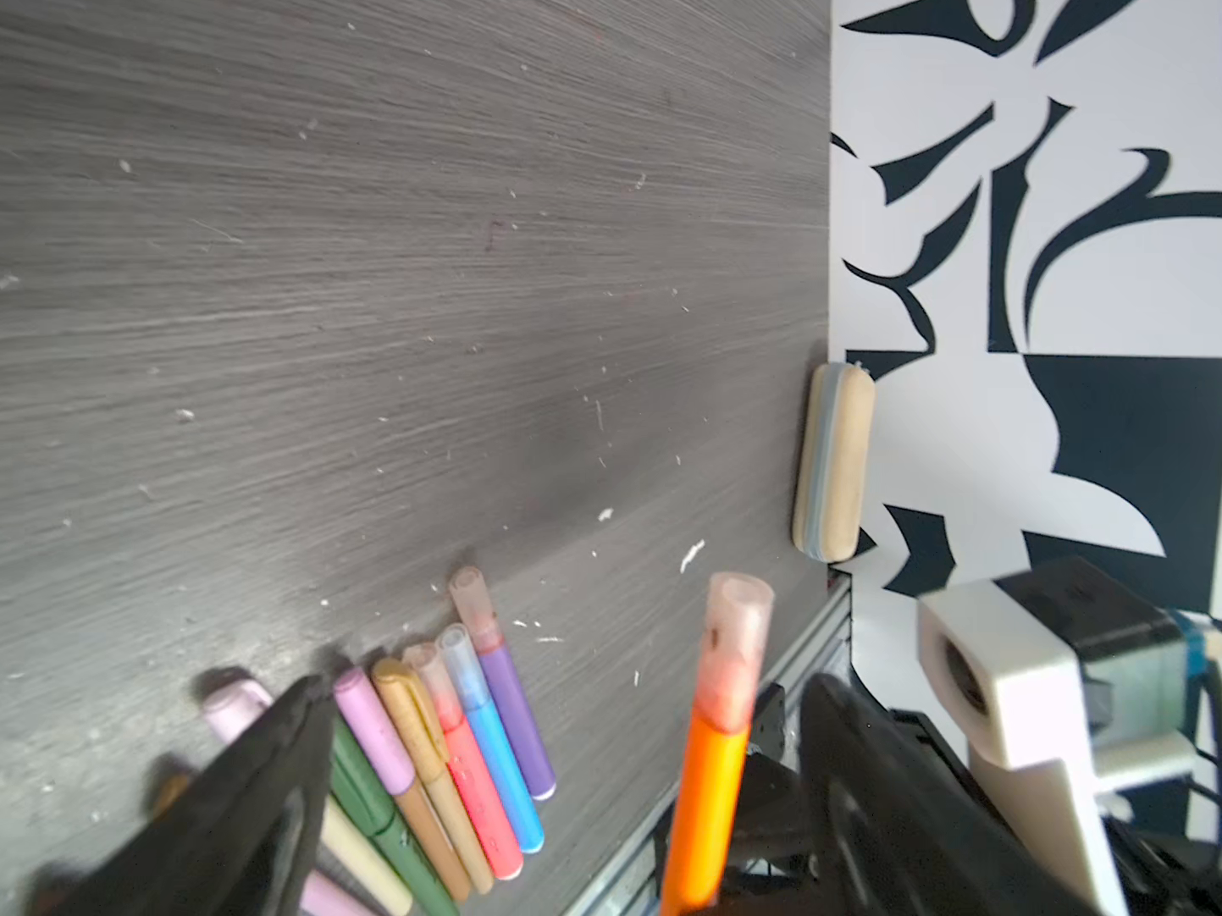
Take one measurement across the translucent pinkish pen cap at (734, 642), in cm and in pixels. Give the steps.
Real span ~ 3.8 cm
Opposite edges: (722, 731), (744, 575)
Span in pixels = sqrt((744 - 722)**2 + (731 - 575)**2) = 158 px
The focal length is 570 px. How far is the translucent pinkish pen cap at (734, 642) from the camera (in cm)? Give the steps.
Distance = focal length * real span / span in pixels = 570 * 3.8 / 158 = 13.7 cm
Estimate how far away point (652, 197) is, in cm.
35.9
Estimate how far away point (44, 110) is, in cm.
15.4
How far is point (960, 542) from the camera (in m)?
0.60
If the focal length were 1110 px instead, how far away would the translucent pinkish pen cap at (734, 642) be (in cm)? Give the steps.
Distance = focal length * real span / span in pixels = 1110 * 3.8 / 158 = 26.7 cm
